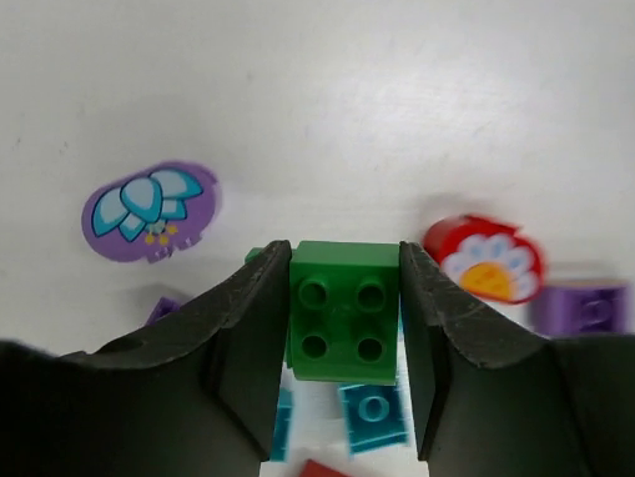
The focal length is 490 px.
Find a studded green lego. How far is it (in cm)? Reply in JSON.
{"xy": [343, 282], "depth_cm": 13.6}
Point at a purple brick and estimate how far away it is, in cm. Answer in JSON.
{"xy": [574, 307], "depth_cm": 28.3}
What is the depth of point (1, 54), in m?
0.24
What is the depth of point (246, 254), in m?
0.27
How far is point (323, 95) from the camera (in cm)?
27.2
